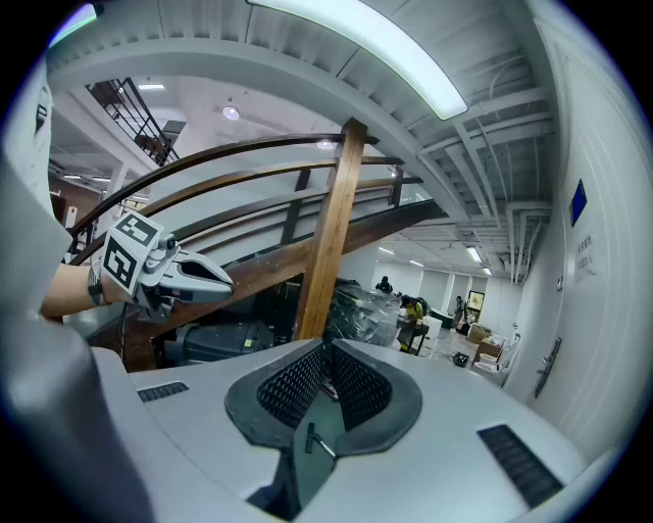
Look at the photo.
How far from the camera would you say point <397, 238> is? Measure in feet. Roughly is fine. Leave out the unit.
14
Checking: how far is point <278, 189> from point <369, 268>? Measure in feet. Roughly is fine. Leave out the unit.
7
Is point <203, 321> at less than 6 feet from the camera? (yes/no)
Yes.
